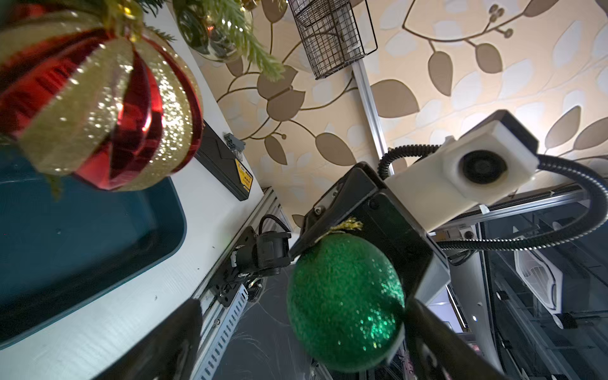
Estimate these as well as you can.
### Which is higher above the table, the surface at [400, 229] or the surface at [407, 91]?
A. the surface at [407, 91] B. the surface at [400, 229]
A

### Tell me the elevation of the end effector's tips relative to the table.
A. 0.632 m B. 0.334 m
B

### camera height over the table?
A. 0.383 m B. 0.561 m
A

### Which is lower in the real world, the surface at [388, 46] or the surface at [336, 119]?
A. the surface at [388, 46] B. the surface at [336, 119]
B

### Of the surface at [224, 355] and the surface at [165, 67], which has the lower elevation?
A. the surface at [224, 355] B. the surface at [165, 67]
A

